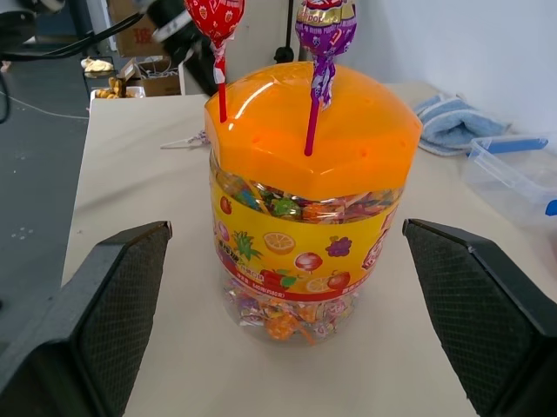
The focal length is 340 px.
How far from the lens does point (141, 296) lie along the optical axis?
0.259 ft

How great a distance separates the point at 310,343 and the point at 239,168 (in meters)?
0.175

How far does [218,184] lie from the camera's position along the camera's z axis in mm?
215

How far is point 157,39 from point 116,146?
22.1cm

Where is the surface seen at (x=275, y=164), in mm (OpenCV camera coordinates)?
(1, -23, 180)

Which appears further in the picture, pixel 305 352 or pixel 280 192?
pixel 305 352

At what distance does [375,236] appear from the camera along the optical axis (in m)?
0.222

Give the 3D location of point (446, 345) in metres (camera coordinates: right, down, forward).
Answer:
(0.041, 0.032, 0.080)

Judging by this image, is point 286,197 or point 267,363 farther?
point 267,363

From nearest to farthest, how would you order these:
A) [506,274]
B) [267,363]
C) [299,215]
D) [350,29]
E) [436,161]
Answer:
1. [506,274]
2. [350,29]
3. [299,215]
4. [267,363]
5. [436,161]

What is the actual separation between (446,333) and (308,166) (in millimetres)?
109

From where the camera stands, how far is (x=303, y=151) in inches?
6.95

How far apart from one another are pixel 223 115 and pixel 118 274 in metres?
0.139

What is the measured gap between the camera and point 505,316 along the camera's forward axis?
0.204 feet

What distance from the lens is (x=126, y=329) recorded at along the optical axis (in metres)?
0.071

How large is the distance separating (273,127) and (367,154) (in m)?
0.051

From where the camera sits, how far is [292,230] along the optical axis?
0.201m

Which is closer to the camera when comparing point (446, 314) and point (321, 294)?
point (446, 314)

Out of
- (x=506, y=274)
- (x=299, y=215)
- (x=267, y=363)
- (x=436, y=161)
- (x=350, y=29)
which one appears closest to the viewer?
(x=506, y=274)

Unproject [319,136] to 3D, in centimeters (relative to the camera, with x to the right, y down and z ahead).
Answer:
(2.4, -3.7, 17.7)

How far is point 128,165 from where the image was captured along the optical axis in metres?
0.483

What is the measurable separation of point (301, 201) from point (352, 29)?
0.087 m

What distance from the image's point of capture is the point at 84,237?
364mm
